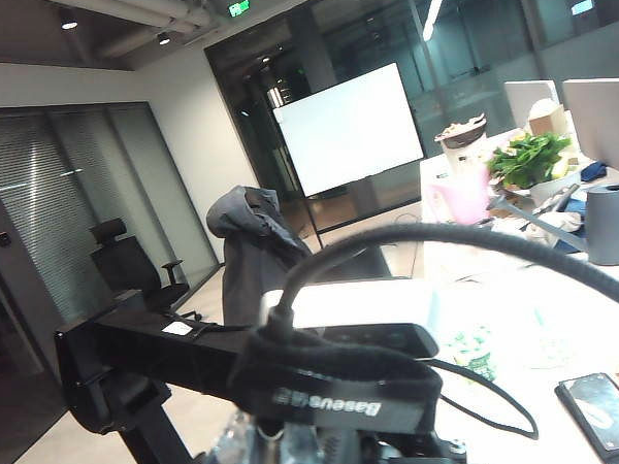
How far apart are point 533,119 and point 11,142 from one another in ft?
12.520

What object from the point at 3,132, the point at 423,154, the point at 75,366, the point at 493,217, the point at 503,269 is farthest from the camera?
the point at 423,154

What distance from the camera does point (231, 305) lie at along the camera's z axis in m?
1.772

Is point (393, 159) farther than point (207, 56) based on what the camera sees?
No

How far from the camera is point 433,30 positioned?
5.083 metres

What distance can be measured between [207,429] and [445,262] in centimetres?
184.2

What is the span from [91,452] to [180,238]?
3.048m

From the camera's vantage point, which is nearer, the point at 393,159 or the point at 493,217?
the point at 493,217

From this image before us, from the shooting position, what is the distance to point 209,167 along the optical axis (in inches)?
228.20

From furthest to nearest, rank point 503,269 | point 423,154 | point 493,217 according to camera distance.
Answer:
point 423,154 → point 493,217 → point 503,269

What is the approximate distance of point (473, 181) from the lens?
1579 millimetres

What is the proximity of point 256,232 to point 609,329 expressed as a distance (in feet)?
3.479

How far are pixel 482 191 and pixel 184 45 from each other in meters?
4.871

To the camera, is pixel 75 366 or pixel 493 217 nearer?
pixel 75 366

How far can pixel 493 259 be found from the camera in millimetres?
1321

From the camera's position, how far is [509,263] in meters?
1.270

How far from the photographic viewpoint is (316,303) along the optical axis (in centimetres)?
19.4

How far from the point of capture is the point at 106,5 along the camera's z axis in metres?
3.764

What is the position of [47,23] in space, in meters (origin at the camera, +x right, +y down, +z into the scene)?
(-2.428, -1.941, 4.387)

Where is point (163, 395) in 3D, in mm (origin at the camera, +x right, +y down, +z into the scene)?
(-151, 169, 490)

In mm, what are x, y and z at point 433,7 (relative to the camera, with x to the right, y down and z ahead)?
(1331, -2403, 5027)

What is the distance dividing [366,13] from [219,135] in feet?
7.178

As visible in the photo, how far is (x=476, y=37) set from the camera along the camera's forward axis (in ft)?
16.403
